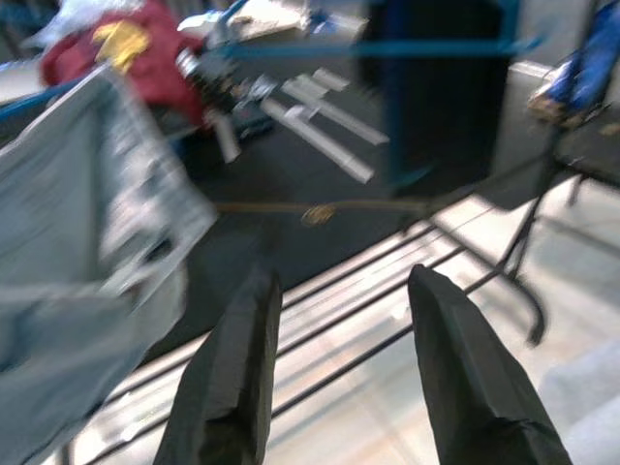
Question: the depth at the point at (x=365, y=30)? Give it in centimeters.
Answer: 41.9 cm.

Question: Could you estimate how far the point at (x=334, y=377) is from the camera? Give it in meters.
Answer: 0.879 m.

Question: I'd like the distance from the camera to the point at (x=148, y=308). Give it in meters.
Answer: 0.394 m.

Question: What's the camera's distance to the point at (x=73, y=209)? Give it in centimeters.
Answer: 34.7 cm.

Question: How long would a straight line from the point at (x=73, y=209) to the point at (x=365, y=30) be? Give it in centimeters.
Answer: 33.7 cm.

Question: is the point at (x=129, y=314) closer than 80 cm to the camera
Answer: Yes.

